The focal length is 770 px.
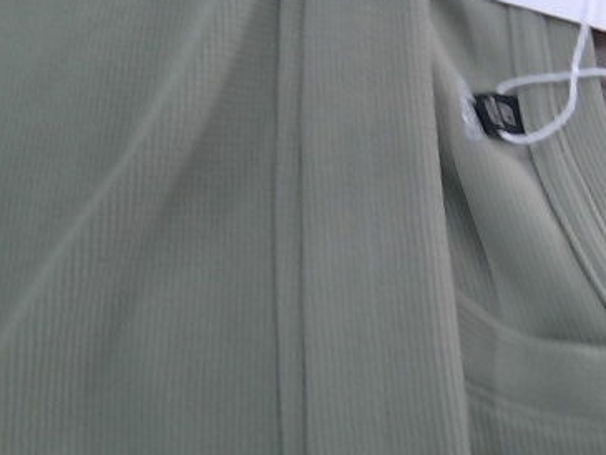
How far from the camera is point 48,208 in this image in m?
0.229

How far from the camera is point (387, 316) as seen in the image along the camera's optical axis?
0.204m

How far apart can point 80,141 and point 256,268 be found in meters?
0.066

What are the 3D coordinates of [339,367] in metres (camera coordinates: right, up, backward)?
(0.010, -0.037, -0.204)

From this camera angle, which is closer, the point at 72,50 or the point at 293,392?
the point at 293,392

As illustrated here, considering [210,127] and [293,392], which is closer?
[293,392]

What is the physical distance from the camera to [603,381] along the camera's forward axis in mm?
192

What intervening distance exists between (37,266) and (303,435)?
0.089 metres

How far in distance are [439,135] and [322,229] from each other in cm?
4.4

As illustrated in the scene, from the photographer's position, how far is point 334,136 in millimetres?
225

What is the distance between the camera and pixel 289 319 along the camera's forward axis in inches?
8.31

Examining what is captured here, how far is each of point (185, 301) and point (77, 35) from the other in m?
0.094

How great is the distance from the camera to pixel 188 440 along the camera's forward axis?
7.86 inches

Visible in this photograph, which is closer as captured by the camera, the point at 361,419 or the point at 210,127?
the point at 361,419

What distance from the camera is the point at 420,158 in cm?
21.9

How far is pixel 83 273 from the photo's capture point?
0.220m

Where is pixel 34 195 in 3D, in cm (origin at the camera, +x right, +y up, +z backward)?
(-7.7, 0.9, -23.1)

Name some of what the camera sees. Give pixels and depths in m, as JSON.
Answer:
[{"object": "shirt", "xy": [102, 234], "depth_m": 0.223}]
